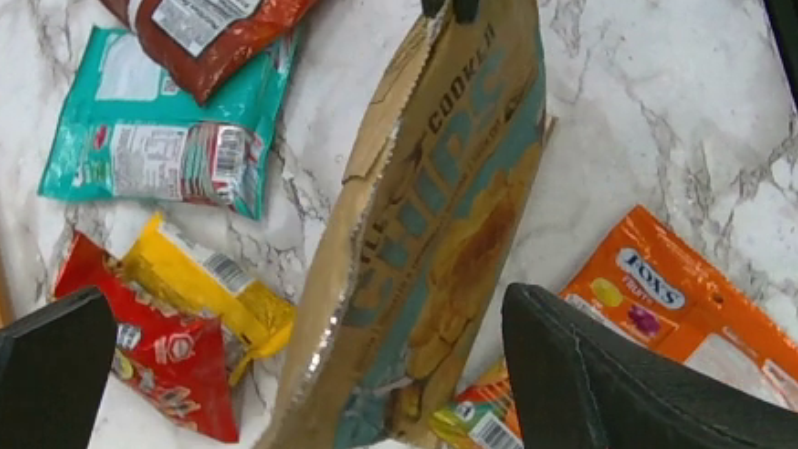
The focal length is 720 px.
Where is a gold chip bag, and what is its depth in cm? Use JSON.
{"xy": [194, 278], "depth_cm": 44.8}
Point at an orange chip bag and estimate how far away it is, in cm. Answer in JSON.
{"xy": [645, 285], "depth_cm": 38.9}
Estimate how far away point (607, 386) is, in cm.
9.4
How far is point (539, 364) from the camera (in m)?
0.12
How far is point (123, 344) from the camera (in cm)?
37.7
